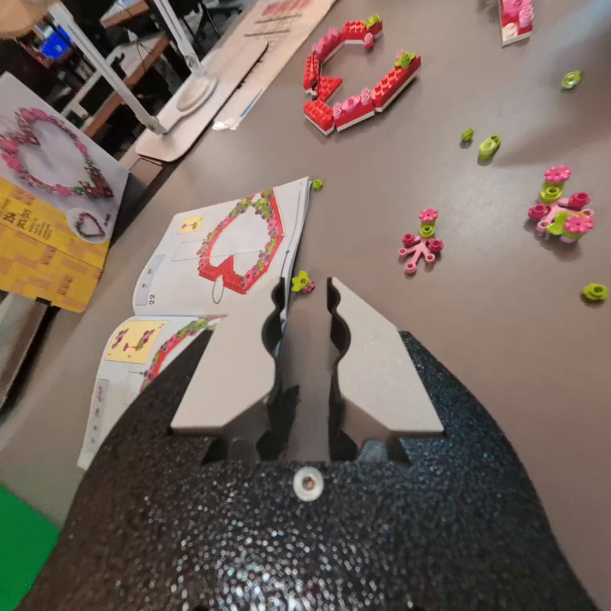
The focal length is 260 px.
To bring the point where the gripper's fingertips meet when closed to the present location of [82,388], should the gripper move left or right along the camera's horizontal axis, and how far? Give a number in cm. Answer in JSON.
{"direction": "left", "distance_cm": 21.3}

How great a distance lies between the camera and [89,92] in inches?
44.57

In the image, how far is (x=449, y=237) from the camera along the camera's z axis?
0.152 meters

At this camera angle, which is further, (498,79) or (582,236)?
(498,79)

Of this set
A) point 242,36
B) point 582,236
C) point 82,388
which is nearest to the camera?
point 582,236

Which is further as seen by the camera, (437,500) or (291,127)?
(291,127)

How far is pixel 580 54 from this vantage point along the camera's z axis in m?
0.159

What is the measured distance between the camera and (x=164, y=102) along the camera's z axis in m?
1.390

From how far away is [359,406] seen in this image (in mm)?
68

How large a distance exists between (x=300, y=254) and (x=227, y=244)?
74 mm

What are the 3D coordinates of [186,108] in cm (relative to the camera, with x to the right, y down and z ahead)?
(-17.4, -28.9, 37.6)

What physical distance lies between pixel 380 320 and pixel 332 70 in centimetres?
30.6

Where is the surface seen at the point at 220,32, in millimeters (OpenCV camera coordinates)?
(-982, -3136, 2946)

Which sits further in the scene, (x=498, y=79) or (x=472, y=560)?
(x=498, y=79)

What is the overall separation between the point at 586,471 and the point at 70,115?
184.2 cm

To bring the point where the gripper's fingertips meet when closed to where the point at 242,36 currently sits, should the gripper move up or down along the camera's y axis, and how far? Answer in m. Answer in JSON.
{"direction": "up", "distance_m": 0.420}

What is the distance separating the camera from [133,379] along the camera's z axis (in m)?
0.196

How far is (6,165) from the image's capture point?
257 millimetres

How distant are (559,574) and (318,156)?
0.851 feet

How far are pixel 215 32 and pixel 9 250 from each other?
4.124 m

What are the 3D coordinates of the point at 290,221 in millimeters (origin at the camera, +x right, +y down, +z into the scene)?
(-13, -68, 209)

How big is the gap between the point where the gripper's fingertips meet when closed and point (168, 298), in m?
0.146

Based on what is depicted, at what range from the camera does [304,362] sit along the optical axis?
0.528 feet

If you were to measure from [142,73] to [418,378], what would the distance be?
1728 millimetres

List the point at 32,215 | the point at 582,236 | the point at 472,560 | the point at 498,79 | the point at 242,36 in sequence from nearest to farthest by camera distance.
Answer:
the point at 472,560 → the point at 582,236 → the point at 498,79 → the point at 32,215 → the point at 242,36

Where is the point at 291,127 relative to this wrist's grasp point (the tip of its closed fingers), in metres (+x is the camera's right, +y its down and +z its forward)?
(-0.015, -0.167, 0.111)

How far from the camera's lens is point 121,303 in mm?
272
